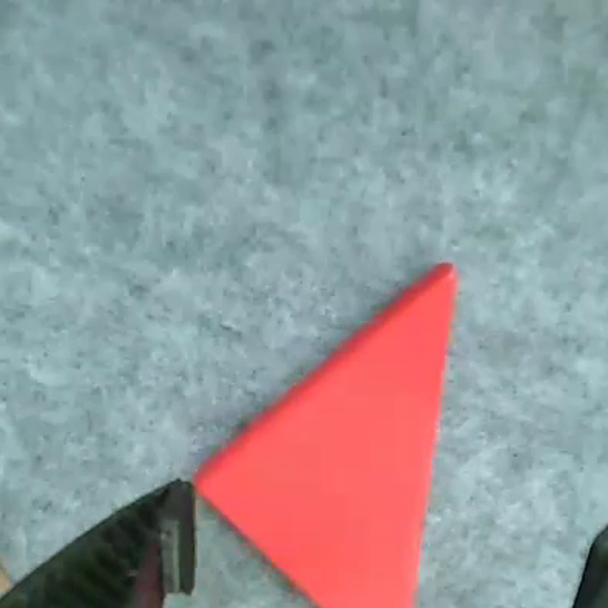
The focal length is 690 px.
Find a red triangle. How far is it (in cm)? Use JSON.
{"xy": [323, 482], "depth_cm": 14.5}
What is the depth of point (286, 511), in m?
0.146
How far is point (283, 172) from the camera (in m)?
0.136
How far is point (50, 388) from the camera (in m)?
0.147
